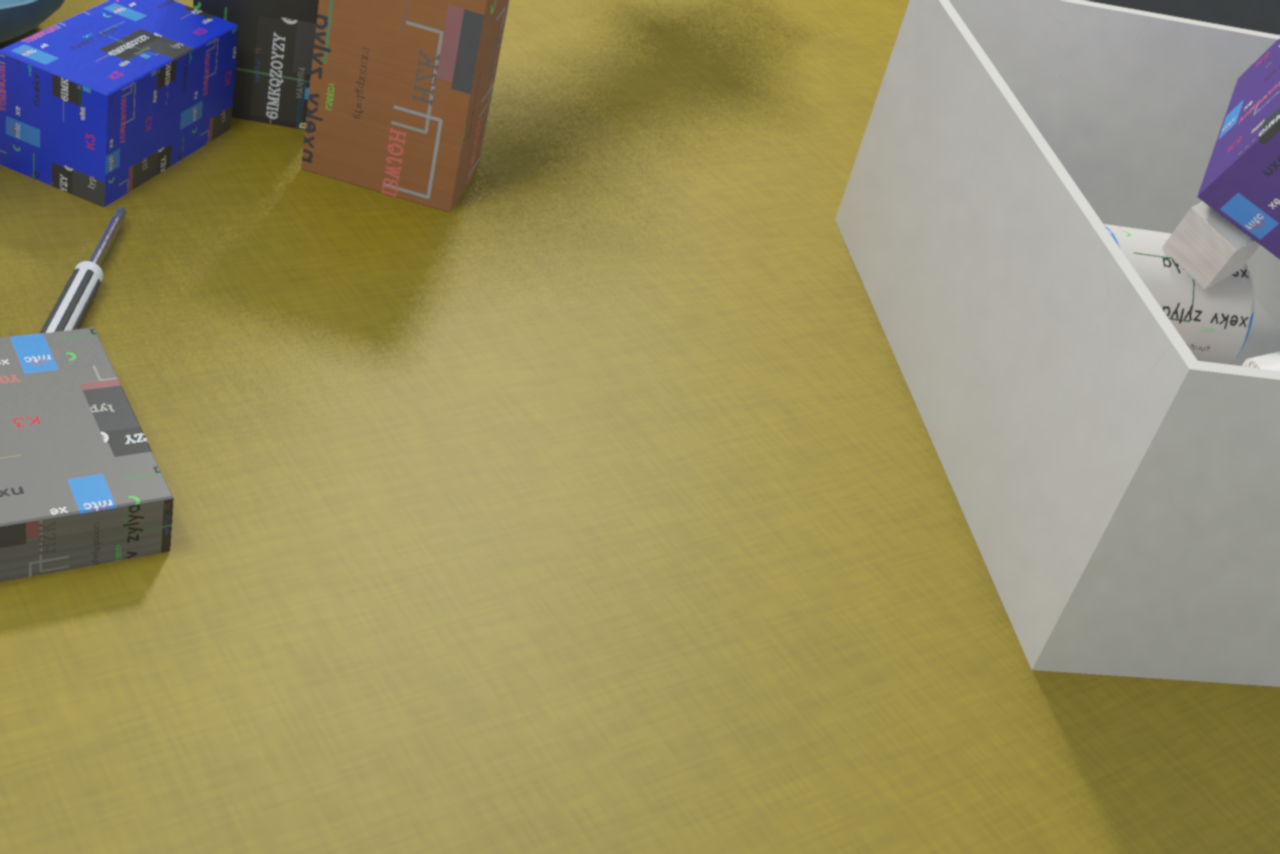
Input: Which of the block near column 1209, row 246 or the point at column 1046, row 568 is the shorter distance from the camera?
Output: point at column 1046, row 568
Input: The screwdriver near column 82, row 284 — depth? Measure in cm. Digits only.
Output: 76.7
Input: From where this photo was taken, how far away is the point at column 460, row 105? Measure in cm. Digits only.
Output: 88.8
